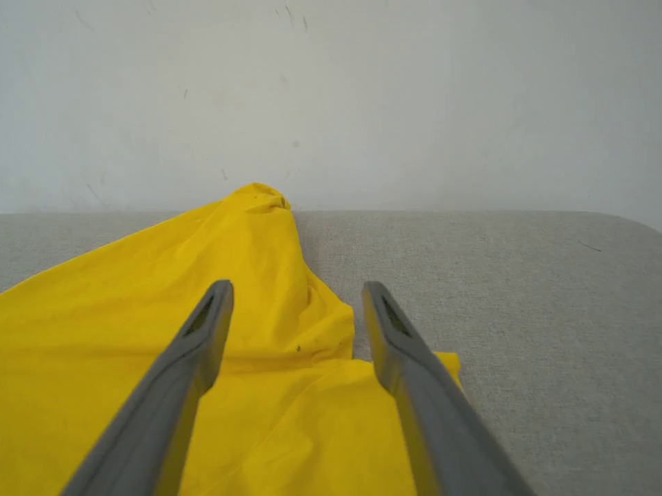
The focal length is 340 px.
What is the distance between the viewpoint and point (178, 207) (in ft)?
1.955

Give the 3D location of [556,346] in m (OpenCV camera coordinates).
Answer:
(0.160, 0.070, 0.255)

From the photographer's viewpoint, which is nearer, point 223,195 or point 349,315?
point 349,315

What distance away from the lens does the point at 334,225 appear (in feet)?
1.296

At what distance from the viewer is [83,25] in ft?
1.370

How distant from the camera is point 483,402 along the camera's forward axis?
21.8 cm

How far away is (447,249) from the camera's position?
35.4cm

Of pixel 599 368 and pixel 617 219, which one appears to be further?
pixel 617 219

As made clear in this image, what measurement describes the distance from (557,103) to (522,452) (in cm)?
43.7

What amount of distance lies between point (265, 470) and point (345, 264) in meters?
0.191

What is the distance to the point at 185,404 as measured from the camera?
0.229 feet

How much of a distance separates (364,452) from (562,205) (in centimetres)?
52.0

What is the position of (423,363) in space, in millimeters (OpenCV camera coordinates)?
(21, 27, 81)

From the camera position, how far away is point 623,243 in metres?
0.375

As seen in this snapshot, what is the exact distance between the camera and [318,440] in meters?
0.189

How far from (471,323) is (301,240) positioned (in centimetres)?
18.1

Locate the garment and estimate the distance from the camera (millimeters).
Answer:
[66, 359], 229 millimeters

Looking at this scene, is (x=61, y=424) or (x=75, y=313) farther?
(x=75, y=313)
